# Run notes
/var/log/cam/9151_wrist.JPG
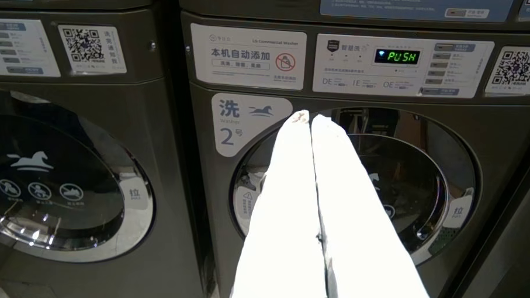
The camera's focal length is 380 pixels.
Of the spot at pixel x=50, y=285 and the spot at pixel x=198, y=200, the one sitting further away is the spot at pixel x=50, y=285.
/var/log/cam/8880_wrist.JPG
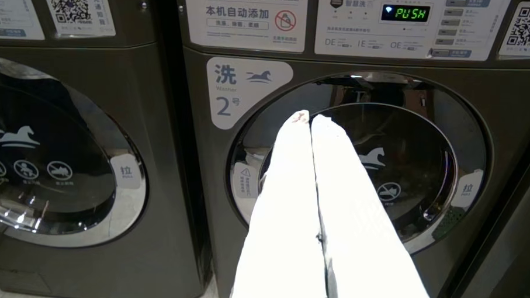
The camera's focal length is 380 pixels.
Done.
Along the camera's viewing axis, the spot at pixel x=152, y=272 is 109.4 cm out.
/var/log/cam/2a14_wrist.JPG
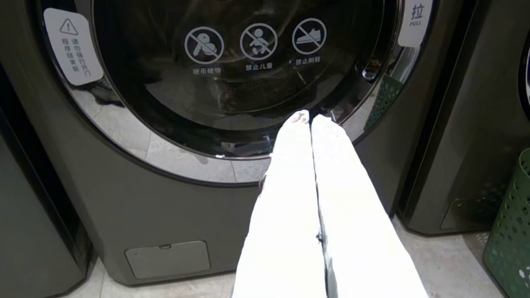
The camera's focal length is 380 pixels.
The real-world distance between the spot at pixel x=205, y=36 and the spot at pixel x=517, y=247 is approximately 72.3 cm.
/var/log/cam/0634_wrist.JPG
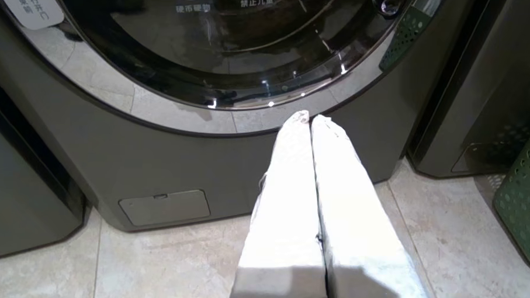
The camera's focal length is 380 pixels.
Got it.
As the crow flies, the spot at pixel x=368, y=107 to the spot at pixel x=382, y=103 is 2.6 cm.
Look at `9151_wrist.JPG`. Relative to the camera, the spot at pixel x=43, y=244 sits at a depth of 102.2 cm.
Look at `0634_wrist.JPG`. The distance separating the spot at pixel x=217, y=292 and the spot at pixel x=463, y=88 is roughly 60.1 cm.
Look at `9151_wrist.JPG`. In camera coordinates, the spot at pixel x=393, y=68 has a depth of 62.3 cm.
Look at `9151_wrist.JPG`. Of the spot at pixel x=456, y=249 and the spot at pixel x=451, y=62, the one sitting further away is the spot at pixel x=456, y=249.
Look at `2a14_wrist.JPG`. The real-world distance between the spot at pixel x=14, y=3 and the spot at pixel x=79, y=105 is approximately 14.1 cm.
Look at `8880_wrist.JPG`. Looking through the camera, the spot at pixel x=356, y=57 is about 61.9 cm away.
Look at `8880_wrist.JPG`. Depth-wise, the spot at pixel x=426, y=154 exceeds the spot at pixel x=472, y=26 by 18.5 cm.
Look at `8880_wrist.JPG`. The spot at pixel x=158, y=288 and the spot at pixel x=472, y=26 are 104.1 cm apart.
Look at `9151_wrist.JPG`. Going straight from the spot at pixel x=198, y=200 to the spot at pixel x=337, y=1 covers 63.9 cm.
